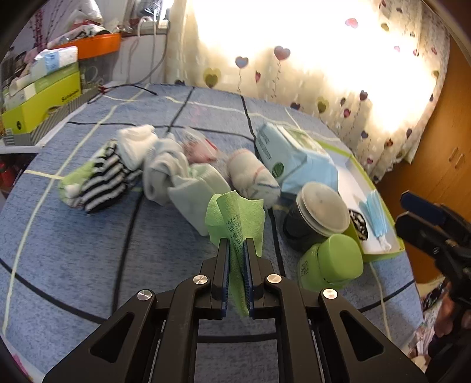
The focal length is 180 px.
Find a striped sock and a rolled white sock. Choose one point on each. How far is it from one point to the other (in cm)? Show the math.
Striped sock: pixel (103, 179), depth ~ 14.9 cm
Rolled white sock: pixel (253, 174), depth ~ 20.7 cm
Offset in the image plane ~ 15.6 cm
Depth offset = 20.7 - 14.9 = 5.8 cm
Total distance = sqrt(offset in the image plane**2 + depth offset**2) = sqrt(15.6**2 + 5.8**2) = 16.6 cm
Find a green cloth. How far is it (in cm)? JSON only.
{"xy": [235, 214], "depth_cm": 12.2}
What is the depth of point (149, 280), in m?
0.139
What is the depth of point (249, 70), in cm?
50.8
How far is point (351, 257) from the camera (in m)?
0.139
